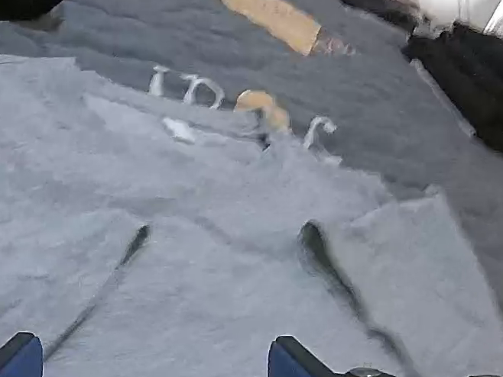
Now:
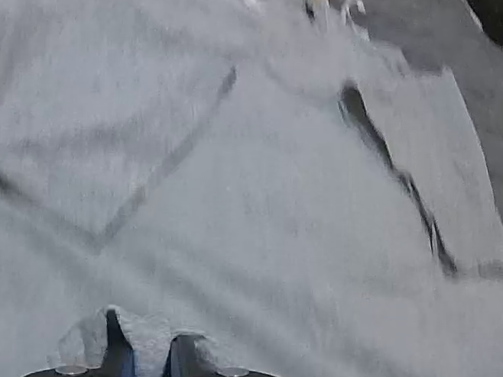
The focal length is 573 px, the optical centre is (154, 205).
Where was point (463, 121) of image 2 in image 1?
[461, 252]
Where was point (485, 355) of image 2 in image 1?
out of view
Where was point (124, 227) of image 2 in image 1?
out of view
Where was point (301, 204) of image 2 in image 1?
out of view
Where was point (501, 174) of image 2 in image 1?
out of view
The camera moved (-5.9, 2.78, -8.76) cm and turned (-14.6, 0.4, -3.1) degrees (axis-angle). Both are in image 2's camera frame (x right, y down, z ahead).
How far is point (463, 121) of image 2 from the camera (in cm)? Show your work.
In image 1: (461, 252)
Lens distortion: too large to triangulate
Estimated depth ≈ 47.7 cm
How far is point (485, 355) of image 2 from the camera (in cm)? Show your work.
In image 1: out of view, so can't triangulate
Estimated depth ≈ 34.5 cm
